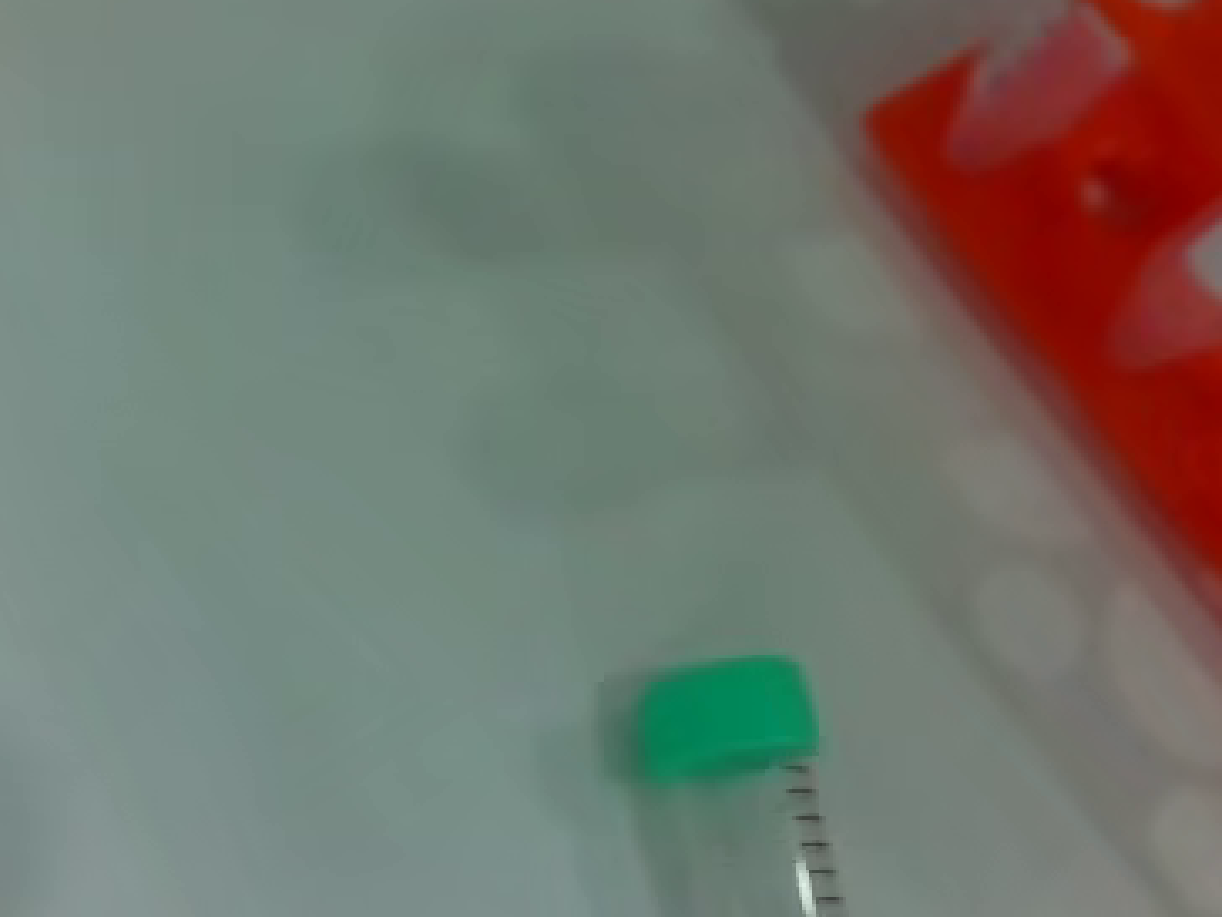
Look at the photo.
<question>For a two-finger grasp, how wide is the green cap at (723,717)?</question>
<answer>roughly 1.3 cm</answer>
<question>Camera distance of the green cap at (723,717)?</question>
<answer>Roughly 23.2 cm from the viewpoint.</answer>
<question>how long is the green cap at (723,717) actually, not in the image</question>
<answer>around 2.0 cm</answer>
